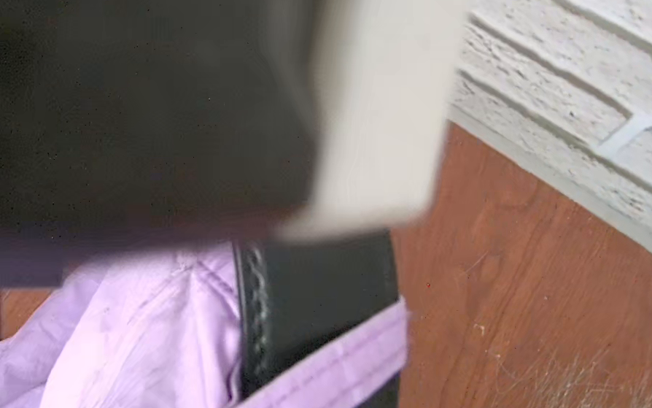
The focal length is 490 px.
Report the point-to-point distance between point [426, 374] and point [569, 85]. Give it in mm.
255 millimeters

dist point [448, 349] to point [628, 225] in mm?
227 millimeters

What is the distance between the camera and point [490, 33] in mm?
450 millimeters

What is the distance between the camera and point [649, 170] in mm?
464 millimeters

